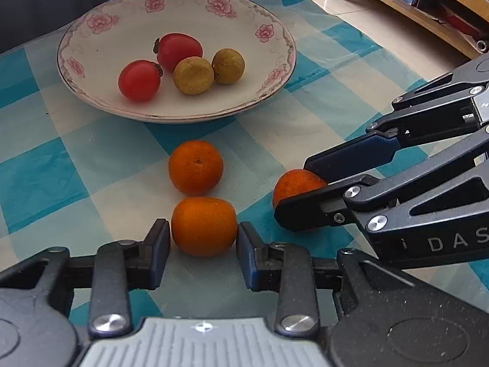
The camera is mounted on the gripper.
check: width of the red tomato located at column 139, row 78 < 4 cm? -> yes
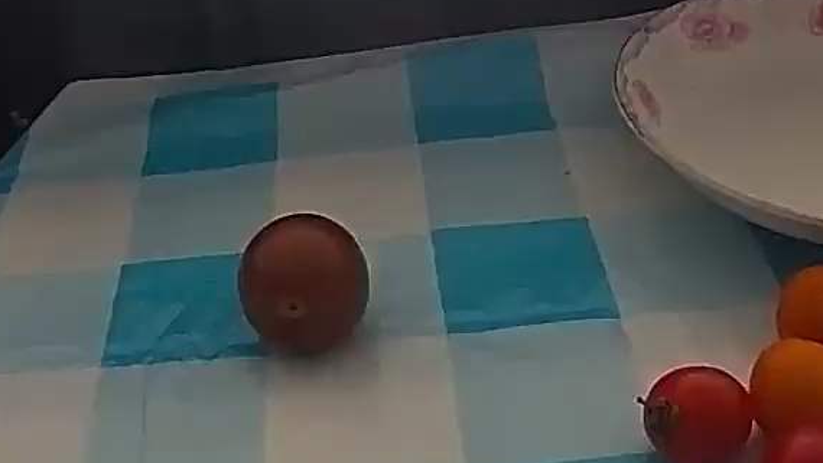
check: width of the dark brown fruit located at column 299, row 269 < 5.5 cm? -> yes
